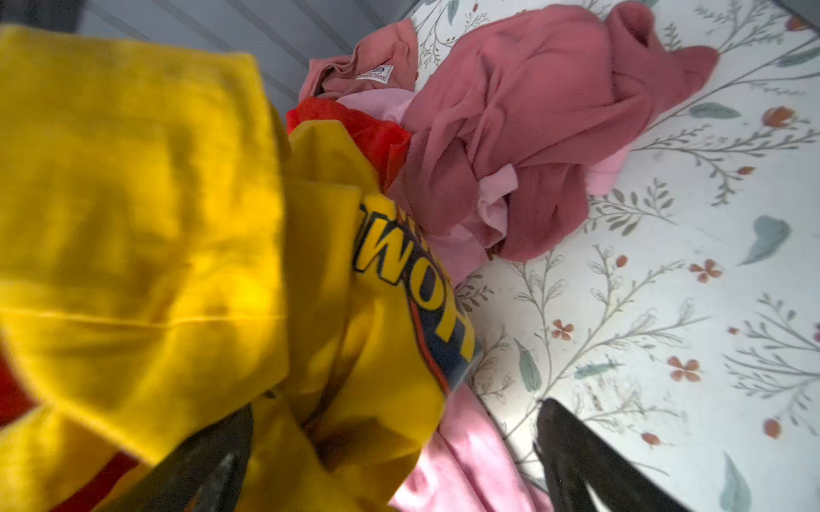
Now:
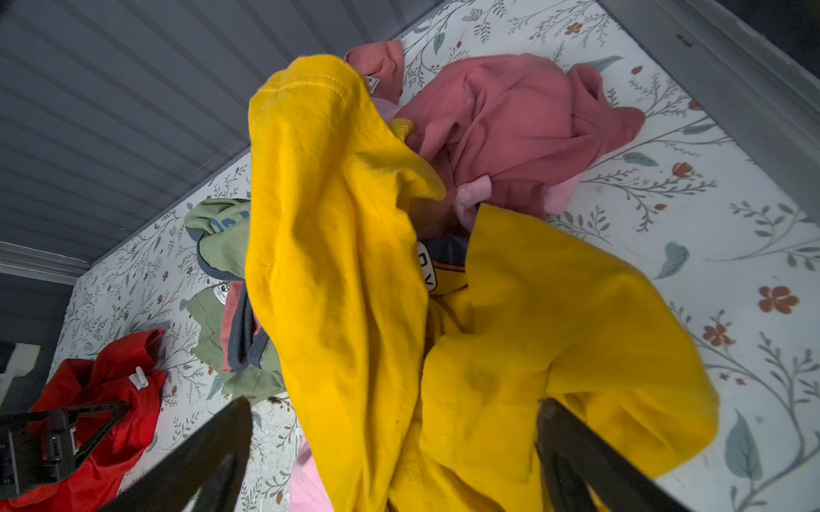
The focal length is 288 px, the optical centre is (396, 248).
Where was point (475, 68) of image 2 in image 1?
[490, 38]
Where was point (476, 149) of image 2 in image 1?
[495, 136]
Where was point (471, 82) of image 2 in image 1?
[484, 56]
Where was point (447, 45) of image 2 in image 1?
[462, 11]
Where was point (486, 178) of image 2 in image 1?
[509, 167]
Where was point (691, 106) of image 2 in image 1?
[790, 27]
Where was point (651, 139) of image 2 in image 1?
[730, 82]
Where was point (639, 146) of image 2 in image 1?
[712, 93]
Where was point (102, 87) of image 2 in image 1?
hidden
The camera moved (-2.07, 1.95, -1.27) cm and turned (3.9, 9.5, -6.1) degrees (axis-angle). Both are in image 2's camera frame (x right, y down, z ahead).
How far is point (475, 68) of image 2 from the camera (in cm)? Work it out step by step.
In image 1: (490, 38)
Lens distortion: small, but non-square pixels can throw off triangulation
Estimated depth ≈ 24.8 cm
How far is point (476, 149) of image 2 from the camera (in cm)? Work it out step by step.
In image 1: (495, 136)
Lens distortion: small
Corrected for the turn = (495, 136) rotated by (-3.9, -9.5, 6.1) degrees = (452, 170)
Disparity in x = 452 − 476 = -24 px
Pixels from centre = 452 − 396 = 56 px
Depth = (focal length × move right − pixels from centre × move ahead) / disparity = (288 × (-2.07) − 56 × (-1.27)) / (-24) = (-596.16 − (-71.12)) / (-24) = -525.04 / (-24) = 21.9 cm
